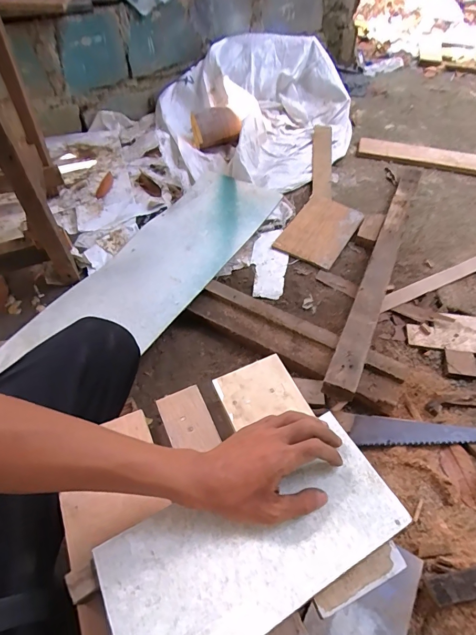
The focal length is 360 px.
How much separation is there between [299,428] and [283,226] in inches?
31.42

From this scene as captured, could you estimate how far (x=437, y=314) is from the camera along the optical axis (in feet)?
2.907

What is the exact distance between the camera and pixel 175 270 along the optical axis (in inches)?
37.55

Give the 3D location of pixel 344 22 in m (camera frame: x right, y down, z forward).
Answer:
(0.525, -1.455, 1.796)

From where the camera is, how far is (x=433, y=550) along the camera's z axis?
59.2 centimetres

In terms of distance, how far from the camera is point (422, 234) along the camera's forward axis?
1074 millimetres

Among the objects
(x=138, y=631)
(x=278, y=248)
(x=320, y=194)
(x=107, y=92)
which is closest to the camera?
(x=138, y=631)

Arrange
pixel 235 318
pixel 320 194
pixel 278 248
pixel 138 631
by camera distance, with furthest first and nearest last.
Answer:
1. pixel 320 194
2. pixel 278 248
3. pixel 235 318
4. pixel 138 631

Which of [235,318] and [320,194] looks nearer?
[235,318]

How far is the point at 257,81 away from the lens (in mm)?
1401

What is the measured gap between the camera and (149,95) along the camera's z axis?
4.748 ft

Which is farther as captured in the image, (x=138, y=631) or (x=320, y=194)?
(x=320, y=194)

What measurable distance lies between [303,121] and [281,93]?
17.1 cm

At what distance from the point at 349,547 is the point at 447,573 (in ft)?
1.191

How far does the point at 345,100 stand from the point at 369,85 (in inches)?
19.16

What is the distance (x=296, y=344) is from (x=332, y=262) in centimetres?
31.3

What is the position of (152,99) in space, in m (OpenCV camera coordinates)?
(-0.341, -0.869, 1.453)

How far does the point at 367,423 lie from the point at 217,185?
84.5 centimetres

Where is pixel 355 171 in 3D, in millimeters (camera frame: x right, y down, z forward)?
(410, -509, 1266)

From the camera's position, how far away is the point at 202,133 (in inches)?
49.35

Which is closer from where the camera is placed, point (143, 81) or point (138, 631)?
point (138, 631)

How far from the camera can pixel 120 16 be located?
4.366 feet

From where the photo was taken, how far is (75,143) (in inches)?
53.36
